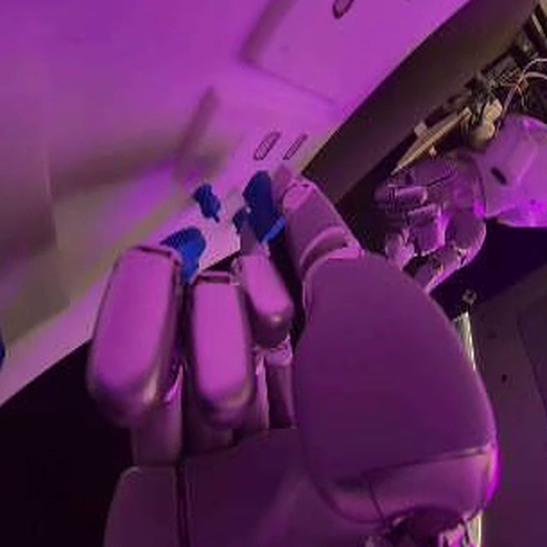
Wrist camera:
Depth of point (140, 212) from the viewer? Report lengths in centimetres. 12.7cm
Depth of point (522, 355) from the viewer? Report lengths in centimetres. 146.6cm
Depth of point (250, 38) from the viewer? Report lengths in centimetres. 8.1cm
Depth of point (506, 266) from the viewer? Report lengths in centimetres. 191.6cm
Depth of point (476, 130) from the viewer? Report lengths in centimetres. 104.1cm
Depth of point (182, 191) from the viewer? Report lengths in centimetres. 14.2cm
